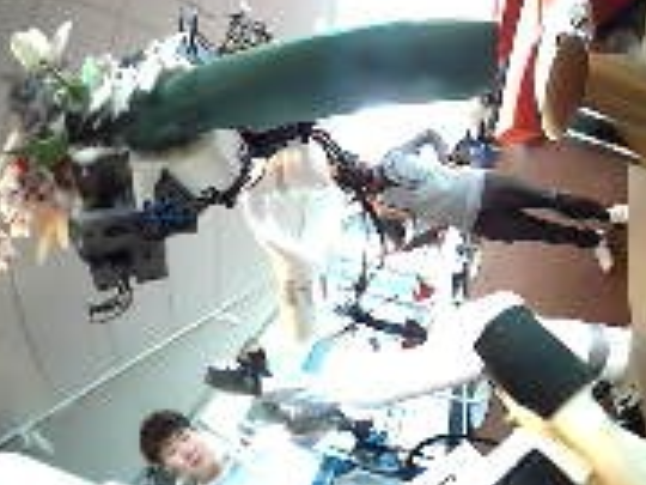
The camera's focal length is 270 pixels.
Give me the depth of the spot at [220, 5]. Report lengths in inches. 65.9
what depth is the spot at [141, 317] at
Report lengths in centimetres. 179.2
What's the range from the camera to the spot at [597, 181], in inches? 46.9
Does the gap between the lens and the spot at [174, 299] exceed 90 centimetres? Yes
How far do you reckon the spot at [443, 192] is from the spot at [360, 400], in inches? 43.6
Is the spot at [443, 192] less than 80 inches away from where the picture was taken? Yes
